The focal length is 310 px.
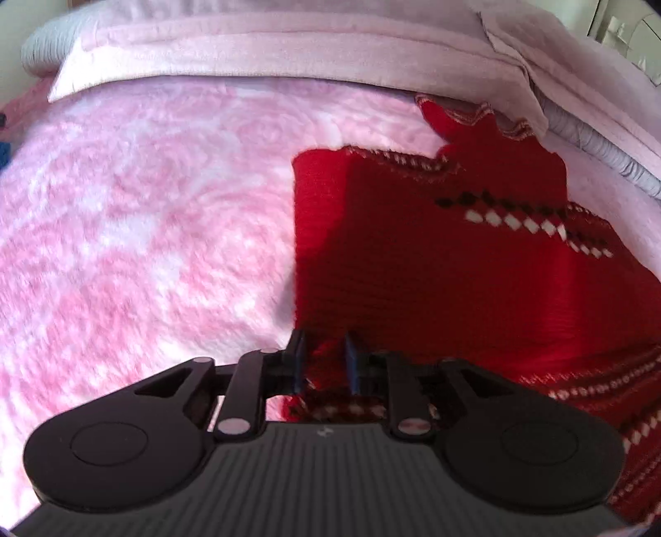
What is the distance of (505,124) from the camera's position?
342 millimetres

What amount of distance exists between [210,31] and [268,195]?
27.3 centimetres

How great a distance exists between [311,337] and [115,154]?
24.7 centimetres

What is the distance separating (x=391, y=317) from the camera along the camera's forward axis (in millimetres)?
165

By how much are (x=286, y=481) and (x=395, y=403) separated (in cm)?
3.5

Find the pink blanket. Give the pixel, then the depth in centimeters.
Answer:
[136,231], 18.0 centimeters

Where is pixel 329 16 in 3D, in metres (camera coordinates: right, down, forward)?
(0.006, -0.296, 0.281)

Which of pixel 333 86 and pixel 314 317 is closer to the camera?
pixel 314 317

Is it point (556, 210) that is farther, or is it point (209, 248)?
point (556, 210)

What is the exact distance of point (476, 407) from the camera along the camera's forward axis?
63 mm

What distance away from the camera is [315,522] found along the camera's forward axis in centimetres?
3.7

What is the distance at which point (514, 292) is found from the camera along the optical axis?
18.7cm

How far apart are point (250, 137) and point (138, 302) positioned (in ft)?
0.566

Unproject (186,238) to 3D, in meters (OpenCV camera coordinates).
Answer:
(-0.088, -0.018, 0.185)

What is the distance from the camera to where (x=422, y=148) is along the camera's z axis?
275mm

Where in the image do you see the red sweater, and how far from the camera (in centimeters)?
(413, 264), 18.4 centimeters

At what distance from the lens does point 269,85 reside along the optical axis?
32.0 centimetres

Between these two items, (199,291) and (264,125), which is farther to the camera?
(264,125)

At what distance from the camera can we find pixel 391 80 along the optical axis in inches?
13.02
